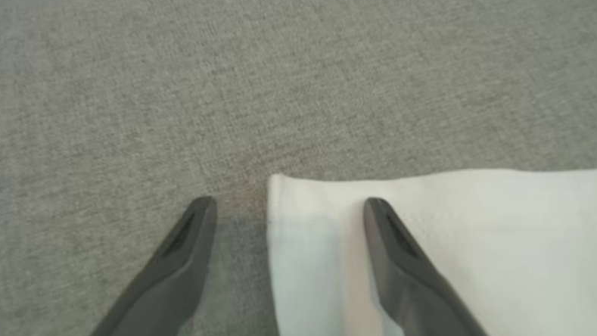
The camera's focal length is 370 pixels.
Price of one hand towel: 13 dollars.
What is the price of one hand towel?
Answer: 13 dollars
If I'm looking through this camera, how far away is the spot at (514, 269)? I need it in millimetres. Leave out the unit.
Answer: 97
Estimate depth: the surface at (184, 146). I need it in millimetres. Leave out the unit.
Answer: 103
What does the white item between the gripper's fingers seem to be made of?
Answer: Fabric, probably
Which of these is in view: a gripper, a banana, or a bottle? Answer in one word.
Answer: Gripper
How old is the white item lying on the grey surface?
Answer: I can't tell its age from the photo.
